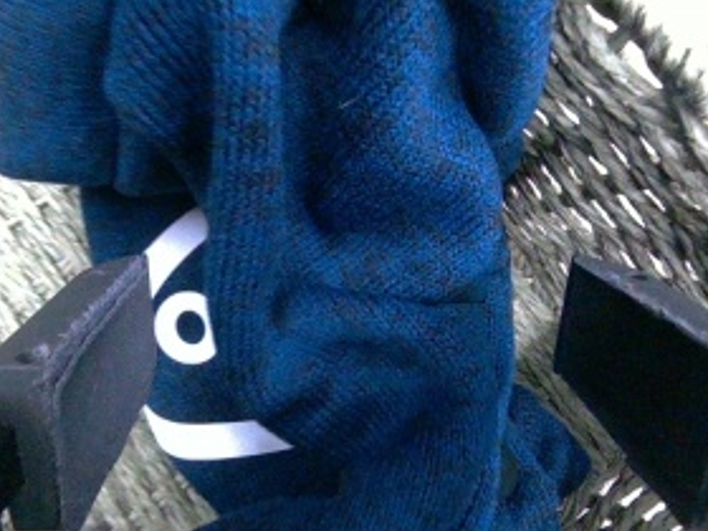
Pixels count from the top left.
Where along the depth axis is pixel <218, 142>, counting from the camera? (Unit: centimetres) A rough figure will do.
Roughly 9 cm

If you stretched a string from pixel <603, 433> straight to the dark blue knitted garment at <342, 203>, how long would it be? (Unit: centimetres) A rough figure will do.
Roughly 14 cm

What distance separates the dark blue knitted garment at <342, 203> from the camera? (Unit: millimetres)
Roughly 105 mm

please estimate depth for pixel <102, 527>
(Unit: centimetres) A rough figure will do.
Roughly 18 cm

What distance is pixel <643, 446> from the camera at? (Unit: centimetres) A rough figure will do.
Roughly 8 cm

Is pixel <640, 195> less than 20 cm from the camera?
Yep

